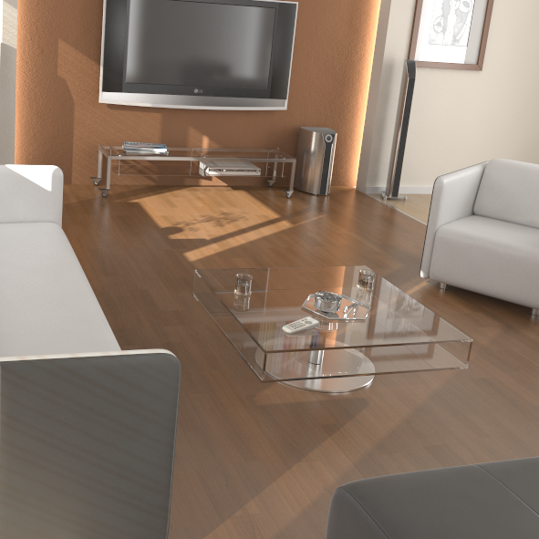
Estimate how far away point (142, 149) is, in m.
6.369
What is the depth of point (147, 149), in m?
6.365
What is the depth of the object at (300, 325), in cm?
321.4
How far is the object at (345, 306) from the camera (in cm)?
346.6
